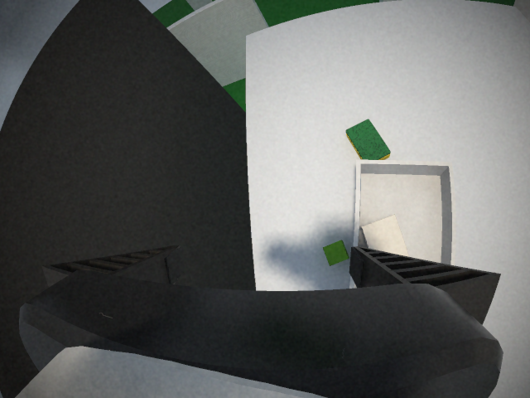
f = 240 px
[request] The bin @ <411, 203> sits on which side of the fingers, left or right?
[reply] right
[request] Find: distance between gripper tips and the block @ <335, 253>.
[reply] about 29.8 cm
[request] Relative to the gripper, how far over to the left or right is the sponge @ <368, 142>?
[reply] right by 16.6 cm
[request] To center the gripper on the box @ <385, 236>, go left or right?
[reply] right
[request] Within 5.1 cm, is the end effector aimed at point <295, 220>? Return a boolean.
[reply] false
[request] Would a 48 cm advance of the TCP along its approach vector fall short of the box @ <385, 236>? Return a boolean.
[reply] false
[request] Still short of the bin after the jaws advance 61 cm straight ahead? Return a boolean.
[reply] false
